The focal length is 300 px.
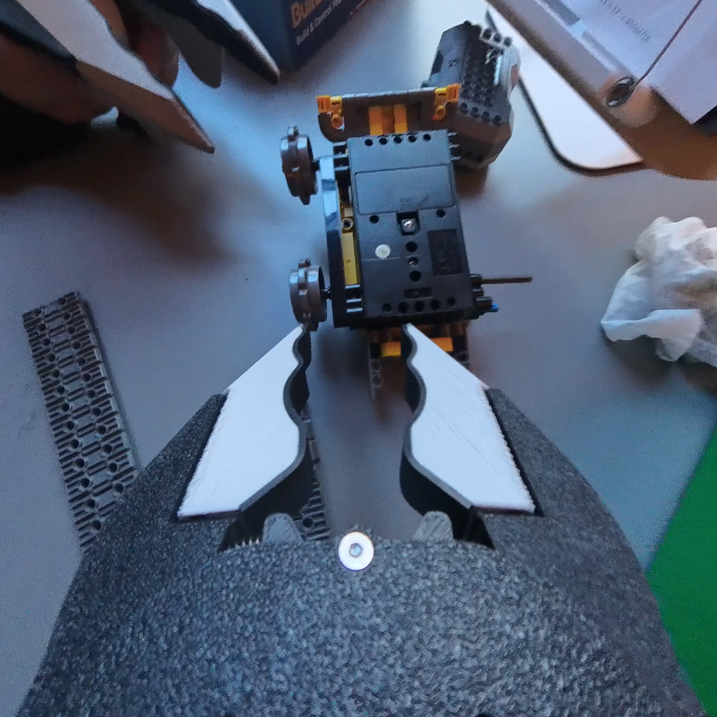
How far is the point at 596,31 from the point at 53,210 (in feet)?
1.23

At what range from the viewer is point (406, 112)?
189mm

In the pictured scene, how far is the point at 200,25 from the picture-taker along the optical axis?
0.17 m

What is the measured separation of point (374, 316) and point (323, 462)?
91 mm

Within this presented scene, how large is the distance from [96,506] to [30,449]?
0.205ft

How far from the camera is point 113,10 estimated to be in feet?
0.58

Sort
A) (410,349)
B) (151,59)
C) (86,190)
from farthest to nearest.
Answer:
1. (86,190)
2. (151,59)
3. (410,349)

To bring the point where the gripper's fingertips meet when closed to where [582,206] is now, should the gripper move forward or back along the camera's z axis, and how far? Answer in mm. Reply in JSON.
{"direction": "forward", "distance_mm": 70}

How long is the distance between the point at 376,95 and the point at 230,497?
0.736ft

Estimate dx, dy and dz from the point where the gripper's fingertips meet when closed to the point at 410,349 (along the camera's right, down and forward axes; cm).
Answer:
(2.1, 1.0, -3.2)

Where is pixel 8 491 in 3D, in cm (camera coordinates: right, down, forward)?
(-20.4, 7.8, 17.5)

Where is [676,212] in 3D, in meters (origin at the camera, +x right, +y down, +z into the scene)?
(0.232, -0.106, 0.219)

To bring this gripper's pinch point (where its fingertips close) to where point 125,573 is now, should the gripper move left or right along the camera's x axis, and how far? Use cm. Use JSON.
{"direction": "left", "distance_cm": 4.0}

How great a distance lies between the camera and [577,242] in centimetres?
21.4

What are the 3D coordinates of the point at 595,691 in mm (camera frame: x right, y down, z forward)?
(30, 42, 38)

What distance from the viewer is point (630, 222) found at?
0.22 meters

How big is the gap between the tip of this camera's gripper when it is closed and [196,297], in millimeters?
129

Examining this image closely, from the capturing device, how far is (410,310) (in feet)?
0.49

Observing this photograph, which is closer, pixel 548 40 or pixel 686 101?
pixel 686 101

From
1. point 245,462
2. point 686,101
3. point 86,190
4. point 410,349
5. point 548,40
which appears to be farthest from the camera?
point 86,190

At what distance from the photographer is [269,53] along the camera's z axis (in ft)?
0.87

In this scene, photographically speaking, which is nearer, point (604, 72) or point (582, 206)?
point (604, 72)

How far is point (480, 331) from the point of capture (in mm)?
197

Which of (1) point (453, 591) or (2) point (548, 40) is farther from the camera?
(2) point (548, 40)

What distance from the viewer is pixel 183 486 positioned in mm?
66

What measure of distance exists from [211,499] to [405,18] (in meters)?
0.43

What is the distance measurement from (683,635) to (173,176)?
1.313ft
